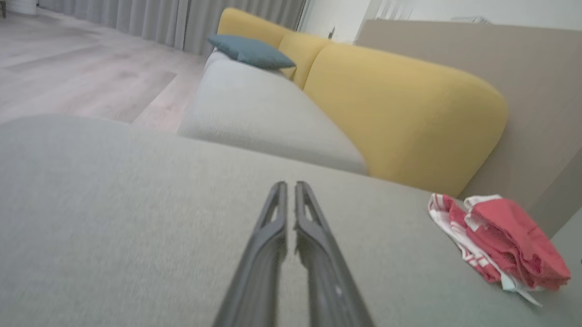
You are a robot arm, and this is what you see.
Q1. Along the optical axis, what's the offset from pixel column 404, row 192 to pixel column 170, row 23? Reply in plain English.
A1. Along the optical axis, pixel column 170, row 23 is offset behind pixel column 404, row 192 by 258.7 cm.

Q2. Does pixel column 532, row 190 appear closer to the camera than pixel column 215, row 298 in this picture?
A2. no

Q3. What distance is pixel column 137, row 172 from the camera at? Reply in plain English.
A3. The image puts pixel column 137, row 172 at a depth of 31.0 cm.

